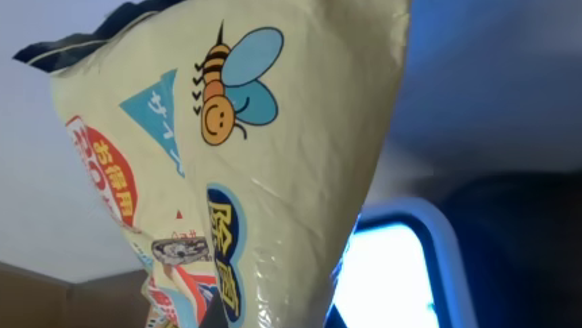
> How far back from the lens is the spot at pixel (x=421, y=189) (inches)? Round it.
11
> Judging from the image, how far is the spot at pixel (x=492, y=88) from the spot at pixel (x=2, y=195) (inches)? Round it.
17
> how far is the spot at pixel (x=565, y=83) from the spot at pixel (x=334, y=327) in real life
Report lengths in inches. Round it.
7
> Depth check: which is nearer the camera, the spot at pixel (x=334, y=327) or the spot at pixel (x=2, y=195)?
spot at pixel (x=334, y=327)
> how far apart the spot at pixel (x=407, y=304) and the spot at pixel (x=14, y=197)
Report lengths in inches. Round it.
15
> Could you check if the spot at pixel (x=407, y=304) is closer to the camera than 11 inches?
Yep
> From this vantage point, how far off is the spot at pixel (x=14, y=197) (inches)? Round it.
16
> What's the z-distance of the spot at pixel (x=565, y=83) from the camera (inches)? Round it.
7
